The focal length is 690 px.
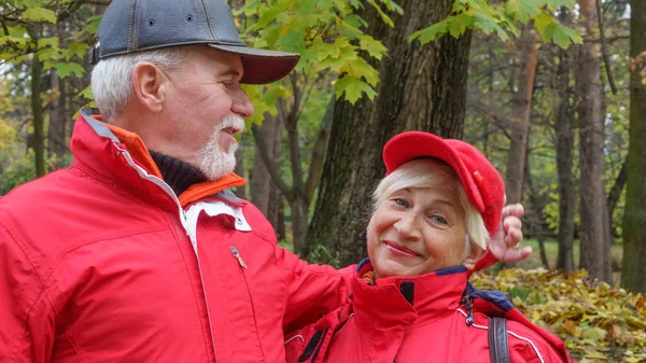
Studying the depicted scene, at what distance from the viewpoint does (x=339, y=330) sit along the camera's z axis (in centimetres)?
235

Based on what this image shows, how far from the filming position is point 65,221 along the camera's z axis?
1.88 meters

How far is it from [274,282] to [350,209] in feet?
9.33

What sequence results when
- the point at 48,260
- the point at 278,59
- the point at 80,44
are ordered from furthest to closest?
the point at 80,44 → the point at 278,59 → the point at 48,260

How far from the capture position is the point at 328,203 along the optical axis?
519 centimetres

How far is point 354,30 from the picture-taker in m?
3.87

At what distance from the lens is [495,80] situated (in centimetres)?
2153

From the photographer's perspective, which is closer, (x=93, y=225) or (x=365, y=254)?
(x=93, y=225)

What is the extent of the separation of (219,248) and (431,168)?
73 cm

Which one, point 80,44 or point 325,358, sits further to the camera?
point 80,44

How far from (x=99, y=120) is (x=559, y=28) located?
114 inches

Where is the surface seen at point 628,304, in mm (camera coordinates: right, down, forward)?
(2539, 1021, 5750)

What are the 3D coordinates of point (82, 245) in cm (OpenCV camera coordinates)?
(-65, 17, 186)

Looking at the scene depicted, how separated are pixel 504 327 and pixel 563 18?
520 inches

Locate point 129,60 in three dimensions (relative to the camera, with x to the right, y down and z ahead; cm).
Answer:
(-60, -38, 216)

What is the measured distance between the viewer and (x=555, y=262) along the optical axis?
24.8 metres

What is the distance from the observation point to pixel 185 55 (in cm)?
220

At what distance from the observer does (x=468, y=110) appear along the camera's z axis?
15.9 m

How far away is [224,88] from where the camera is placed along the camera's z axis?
2.29 meters

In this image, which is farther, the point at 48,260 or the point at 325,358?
the point at 325,358

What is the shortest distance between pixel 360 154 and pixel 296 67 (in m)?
1.36

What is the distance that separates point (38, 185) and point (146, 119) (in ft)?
1.33

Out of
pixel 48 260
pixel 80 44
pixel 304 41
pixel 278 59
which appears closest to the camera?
pixel 48 260
